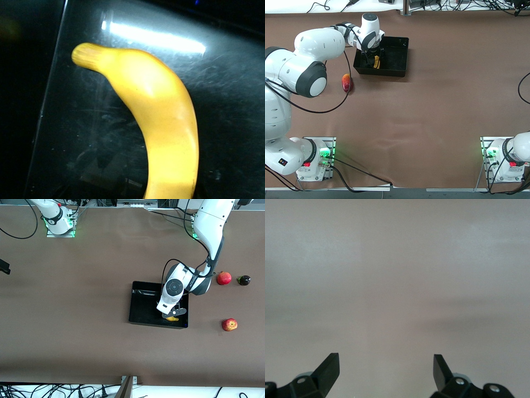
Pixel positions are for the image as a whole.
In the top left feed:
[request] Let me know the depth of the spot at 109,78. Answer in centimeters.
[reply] Around 13.3 centimeters.
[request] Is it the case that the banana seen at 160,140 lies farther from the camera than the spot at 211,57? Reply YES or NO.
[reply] NO
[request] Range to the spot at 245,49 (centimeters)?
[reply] Estimated at 14.2 centimeters.
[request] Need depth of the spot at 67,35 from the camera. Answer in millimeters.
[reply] 162 millimeters from the camera.
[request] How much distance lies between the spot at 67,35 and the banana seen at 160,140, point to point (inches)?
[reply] ~4.2 inches
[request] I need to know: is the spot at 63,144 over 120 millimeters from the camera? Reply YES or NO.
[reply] YES
